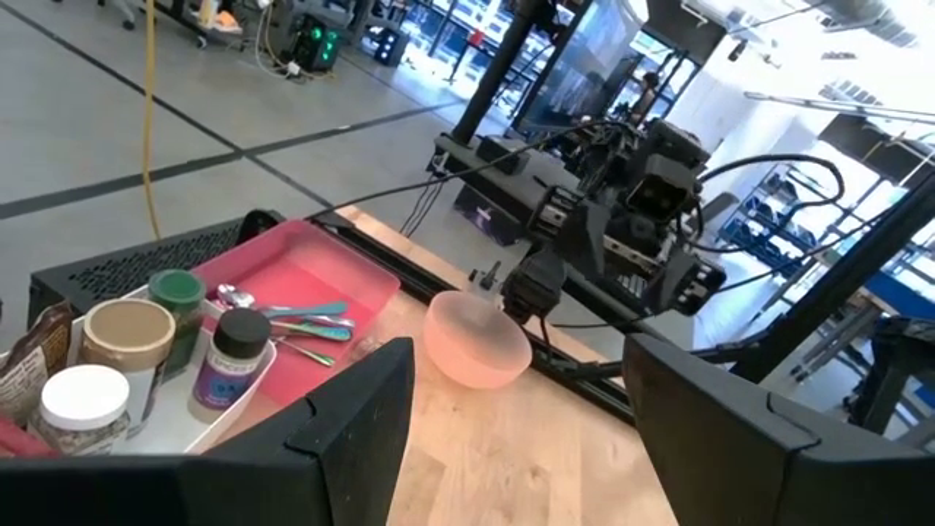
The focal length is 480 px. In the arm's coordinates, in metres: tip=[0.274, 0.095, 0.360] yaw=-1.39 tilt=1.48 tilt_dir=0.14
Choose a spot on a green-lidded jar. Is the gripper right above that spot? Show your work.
Green-lidded jar: pixel (177, 287)
Spot straight below the gripper: below the image
Error right in the image ≈ -0.183 m
Error up in the image ≈ 0.278 m
Image right, in the arm's axes = (cos(yaw), sin(yaw)) = (cos(-1.39), sin(-1.39)) = (0.180, -0.984)
Image up, in the arm's axes = (-sin(yaw), cos(yaw)) = (0.984, 0.180)
Move = error right · image right + error up · image up = -0.183 · (0.180, -0.984) + 0.278 · (0.984, 0.180) = (0.241, 0.230) m
New position = tip + move = (0.274, 0.095) + (0.241, 0.230) = (0.515, 0.325) m
Distance to move = √(0.241² + 0.230²) = 0.333 m
Lined up (within 0.02 m)? 0.333 ≥ 0.02, so no
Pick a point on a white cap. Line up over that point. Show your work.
White cap: pixel (85, 393)
Spot straight below the gripper: below the image
Error right in the image ≈ -0.170 m
Error up in the image ≈ 0.150 m
Image right, in the arm's axes = (cos(yaw), sin(yaw)) = (cos(-1.39), sin(-1.39)) = (0.180, -0.984)
Image up, in the arm's axes = (-sin(yaw), cos(yaw)) = (0.984, 0.180)
Move = error right · image right + error up · image up = -0.170 · (0.180, -0.984) + 0.150 · (0.984, 0.180) = (0.117, 0.194) m
New position = tip + move = (0.274, 0.095) + (0.117, 0.194) = (0.391, 0.289) m
Distance to move = √(0.117² + 0.194²) = 0.227 m
Already lined up (within 0.02 m)? 0.227 ≥ 0.02, so no
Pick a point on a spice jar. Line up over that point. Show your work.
Spice jar: pixel (79, 421)
Spot straight below the gripper: below the image
Error right in the image ≈ -0.161 m
Error up in the image ≈ 0.133 m
Image right, in the arm's axes = (cos(yaw), sin(yaw)) = (cos(-1.39), sin(-1.39)) = (0.180, -0.984)
Image up, in the arm's axes = (-sin(yaw), cos(yaw)) = (0.984, 0.180)
Move = error right · image right + error up · image up = -0.161 · (0.180, -0.984) + 0.133 · (0.984, 0.180) = (0.102, 0.182) m
New position = tip + move = (0.274, 0.095) + (0.102, 0.182) = (0.376, 0.277) m
Distance to move = √(0.102² + 0.182²) = 0.209 m
Already lined up (within 0.02 m)? 0.209 ≥ 0.02, so no
